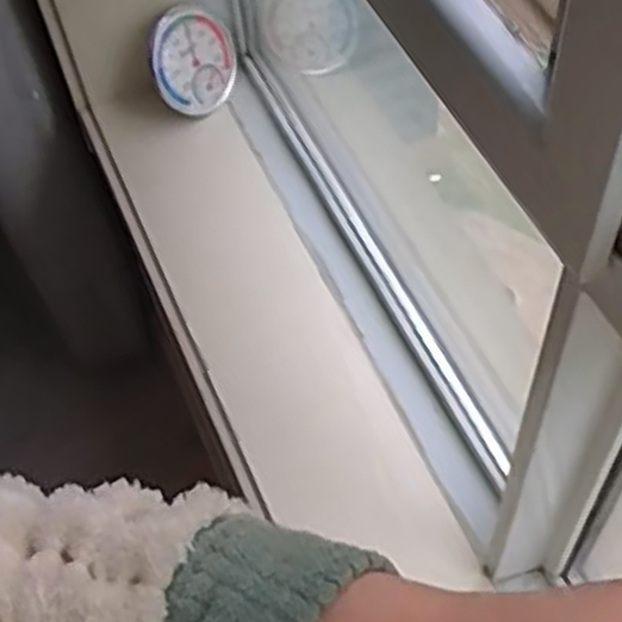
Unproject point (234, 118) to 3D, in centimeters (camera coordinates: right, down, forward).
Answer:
(-9.6, -24.3, 119.0)

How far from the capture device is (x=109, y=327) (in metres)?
1.87

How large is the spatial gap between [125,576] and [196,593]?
2.7cm

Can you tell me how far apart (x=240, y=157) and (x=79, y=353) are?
858 millimetres

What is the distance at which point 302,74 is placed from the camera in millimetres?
1208

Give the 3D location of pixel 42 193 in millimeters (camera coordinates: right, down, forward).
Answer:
(-405, -178, 1451)

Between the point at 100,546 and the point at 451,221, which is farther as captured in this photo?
the point at 451,221

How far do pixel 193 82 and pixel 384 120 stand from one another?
0.24 meters

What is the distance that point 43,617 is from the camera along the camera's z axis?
348mm

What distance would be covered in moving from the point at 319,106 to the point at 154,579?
935 millimetres

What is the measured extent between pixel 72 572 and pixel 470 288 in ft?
2.43

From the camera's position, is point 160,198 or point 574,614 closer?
point 574,614

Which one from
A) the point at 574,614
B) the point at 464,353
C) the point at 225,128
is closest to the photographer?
the point at 574,614

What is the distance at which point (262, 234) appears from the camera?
133.2 cm

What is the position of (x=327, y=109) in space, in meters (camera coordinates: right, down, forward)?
(0.021, -0.260, 1.210)

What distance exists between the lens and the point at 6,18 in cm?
108.6

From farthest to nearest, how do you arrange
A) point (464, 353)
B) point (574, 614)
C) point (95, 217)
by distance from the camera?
1. point (95, 217)
2. point (464, 353)
3. point (574, 614)

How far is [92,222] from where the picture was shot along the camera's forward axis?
157.7 centimetres

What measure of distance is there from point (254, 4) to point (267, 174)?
210mm

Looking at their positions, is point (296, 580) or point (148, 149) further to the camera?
point (148, 149)

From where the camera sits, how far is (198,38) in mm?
1141

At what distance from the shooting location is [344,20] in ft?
3.92

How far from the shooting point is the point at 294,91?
1.21m
